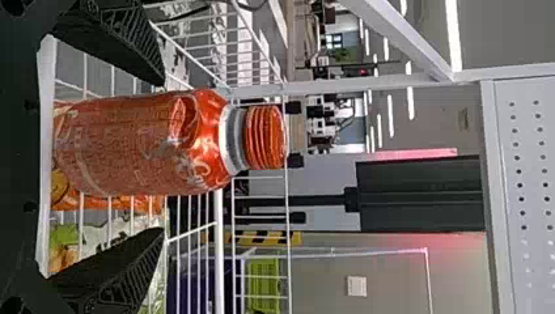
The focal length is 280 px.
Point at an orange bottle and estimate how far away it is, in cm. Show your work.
Position in the image: (151, 143)
Edges: (52, 151), (286, 135)
Size in pixels = √((286 - 52)² + (151 - 135)²) = 235 px
True size ≈ 13.7 cm
Depth = focal length · true size / size in pixels = 280 · 13.7 / 235 = 16.3 cm
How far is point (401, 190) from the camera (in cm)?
128.0
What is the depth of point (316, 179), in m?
1.93
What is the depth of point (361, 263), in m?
1.91
